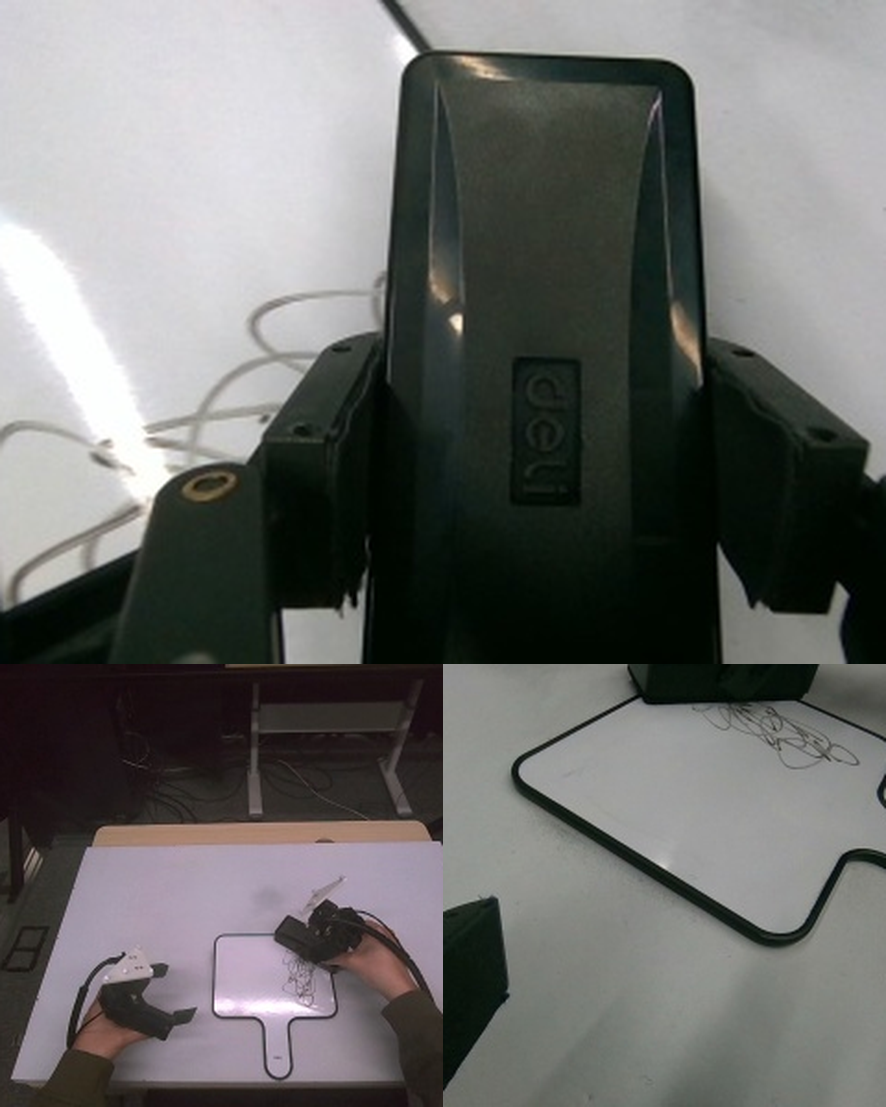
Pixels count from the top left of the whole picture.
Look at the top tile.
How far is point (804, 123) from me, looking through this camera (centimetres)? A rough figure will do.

14 cm

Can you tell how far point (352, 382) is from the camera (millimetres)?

75 mm

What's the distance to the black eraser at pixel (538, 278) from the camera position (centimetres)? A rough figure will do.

8 cm

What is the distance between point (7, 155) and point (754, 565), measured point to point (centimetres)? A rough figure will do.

15 cm

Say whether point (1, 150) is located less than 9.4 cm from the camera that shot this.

No

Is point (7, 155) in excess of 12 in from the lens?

No

